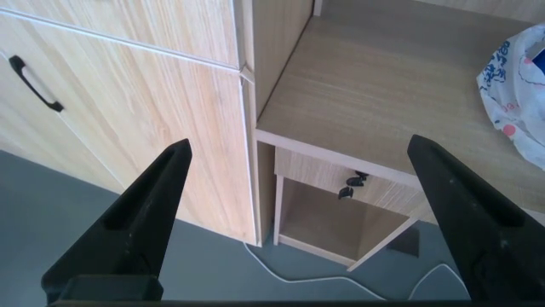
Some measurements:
What depth would a depth sensor at the camera report for the cabinet door at [128, 111]? [inches]

18.3 inches

Which is closer to the camera if you compare pixel [189, 33] and pixel [496, 101]?

pixel [189, 33]

What's the range from the camera to pixel [28, 236]? [inches]

38.0 inches

Quick one: depth of pixel [301, 242]? [inches]

34.3 inches

Along the viewing direction, how far away is pixel [265, 150]? [inches]

19.5 inches

